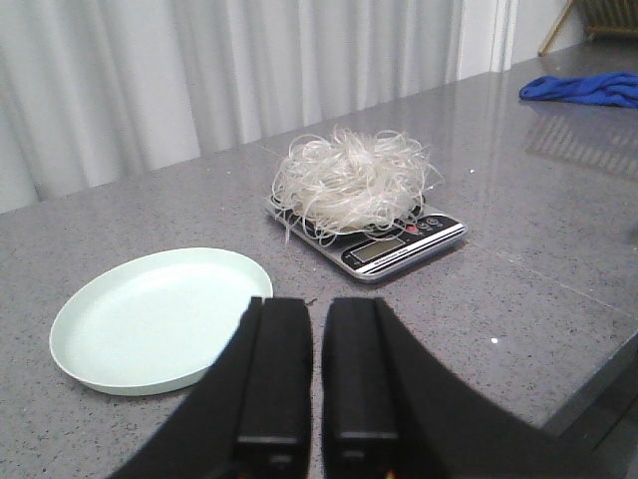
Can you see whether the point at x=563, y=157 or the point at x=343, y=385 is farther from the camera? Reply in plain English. Between the point at x=563, y=157 and the point at x=343, y=385, the object deeper in the scene is the point at x=563, y=157.
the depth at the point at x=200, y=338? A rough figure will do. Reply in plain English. Measured from the camera, the point at x=200, y=338 is 41 cm away.
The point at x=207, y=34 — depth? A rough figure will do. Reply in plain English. The range from the camera to the point at x=207, y=34 is 79 cm.
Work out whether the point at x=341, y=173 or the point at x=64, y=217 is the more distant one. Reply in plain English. Given the point at x=341, y=173 and the point at x=64, y=217, the farther one from the lens is the point at x=64, y=217.
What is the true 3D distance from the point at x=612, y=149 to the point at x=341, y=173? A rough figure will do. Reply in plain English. From the point at x=612, y=149 to the point at x=341, y=173 it is 47 cm.
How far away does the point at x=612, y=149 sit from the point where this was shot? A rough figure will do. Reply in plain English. The camera is separated from the point at x=612, y=149 by 72 cm.
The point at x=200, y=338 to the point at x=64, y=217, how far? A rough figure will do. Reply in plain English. Measured in 3D, the distance from the point at x=200, y=338 to the point at x=64, y=217 is 35 cm.
